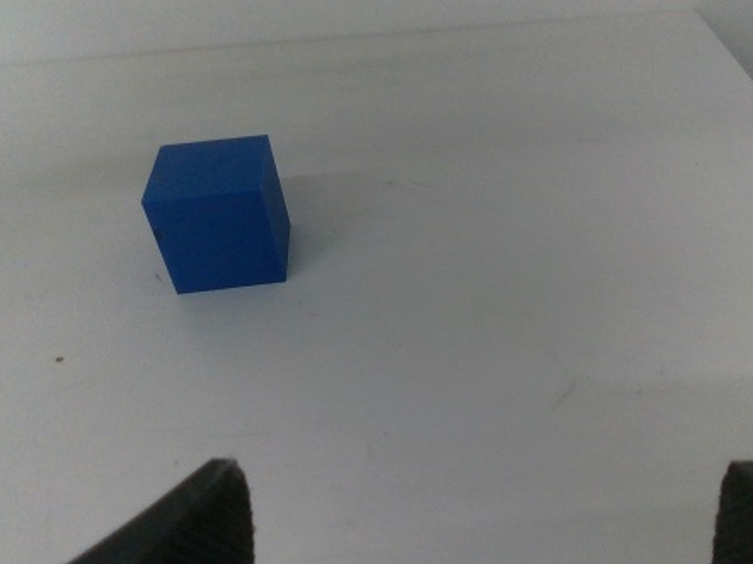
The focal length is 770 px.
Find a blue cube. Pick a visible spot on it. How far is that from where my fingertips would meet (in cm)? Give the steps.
Where the fingertips would meet: at (487, 510), depth ≈ 11.9 cm
Blue cube: at (212, 201), depth ≈ 33.7 cm
Forward = object depth - fingertip depth = 33.7 - 11.9 = 21.8 cm
Right of the fingertips ≈ -10.8 cm
Down from the fingertips ≈ -7.7 cm
Total distance = sqrt(forward^2 + right^2 + down^2) = sqrt(21.8^2 + (-10.8)^2 + (-7.7)^2) = 25.5 cm
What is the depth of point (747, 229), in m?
0.379
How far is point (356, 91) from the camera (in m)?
0.524
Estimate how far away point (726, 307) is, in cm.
33.7
